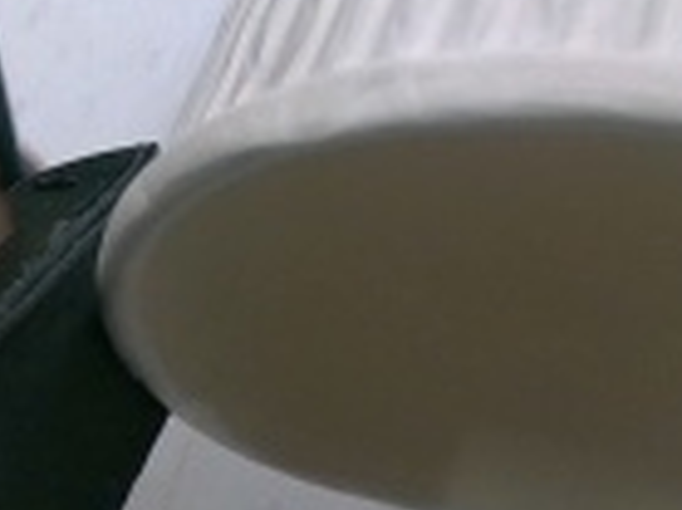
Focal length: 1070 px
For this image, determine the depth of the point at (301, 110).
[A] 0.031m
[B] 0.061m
[B] 0.061m
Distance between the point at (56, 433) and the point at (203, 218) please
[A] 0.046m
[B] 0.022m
[B] 0.022m
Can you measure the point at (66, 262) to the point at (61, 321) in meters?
0.004m
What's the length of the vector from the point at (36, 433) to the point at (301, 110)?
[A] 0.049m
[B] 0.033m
[B] 0.033m
